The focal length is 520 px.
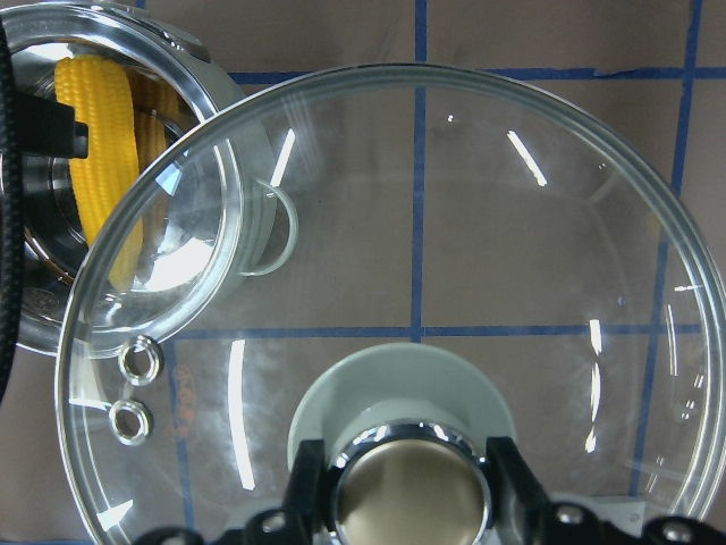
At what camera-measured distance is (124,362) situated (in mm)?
227

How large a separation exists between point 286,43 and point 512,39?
19.6 centimetres

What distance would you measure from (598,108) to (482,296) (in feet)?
0.64

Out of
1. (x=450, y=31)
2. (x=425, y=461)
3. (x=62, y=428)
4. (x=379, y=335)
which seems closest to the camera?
(x=425, y=461)

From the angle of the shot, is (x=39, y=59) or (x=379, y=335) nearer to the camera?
(x=39, y=59)

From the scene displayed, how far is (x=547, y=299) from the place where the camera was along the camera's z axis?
46.3cm

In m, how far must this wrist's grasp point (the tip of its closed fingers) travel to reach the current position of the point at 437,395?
0.02

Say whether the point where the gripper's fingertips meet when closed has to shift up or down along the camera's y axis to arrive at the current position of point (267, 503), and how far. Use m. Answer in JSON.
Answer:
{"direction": "down", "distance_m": 0.053}

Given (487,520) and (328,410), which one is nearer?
(487,520)

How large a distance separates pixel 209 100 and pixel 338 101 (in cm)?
16.5

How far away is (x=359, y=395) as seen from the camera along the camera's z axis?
0.16m

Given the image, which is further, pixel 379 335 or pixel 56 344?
pixel 379 335

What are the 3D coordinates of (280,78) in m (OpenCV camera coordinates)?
(-0.079, -0.167, 0.461)

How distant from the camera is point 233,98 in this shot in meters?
0.38

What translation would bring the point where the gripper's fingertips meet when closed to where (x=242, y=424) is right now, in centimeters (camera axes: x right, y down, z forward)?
(-7.5, 1.7, 10.2)

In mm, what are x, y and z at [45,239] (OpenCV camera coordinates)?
(-269, -25, 434)

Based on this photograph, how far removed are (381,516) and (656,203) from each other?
16.8 centimetres

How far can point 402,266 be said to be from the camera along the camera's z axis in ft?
1.58

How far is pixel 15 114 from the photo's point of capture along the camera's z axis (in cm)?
21.5

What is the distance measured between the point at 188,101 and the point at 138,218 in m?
0.16

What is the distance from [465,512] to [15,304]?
0.19 meters

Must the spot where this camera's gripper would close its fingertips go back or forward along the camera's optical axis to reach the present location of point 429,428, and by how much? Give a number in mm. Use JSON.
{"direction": "back", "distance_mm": 21}

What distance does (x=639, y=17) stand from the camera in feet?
1.47

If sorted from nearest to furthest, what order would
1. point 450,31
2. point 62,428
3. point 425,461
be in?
point 425,461
point 62,428
point 450,31

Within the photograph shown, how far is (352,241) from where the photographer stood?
0.41 m

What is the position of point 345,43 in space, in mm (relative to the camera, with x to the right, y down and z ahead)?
(-21, -196, 455)

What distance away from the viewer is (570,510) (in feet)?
0.36
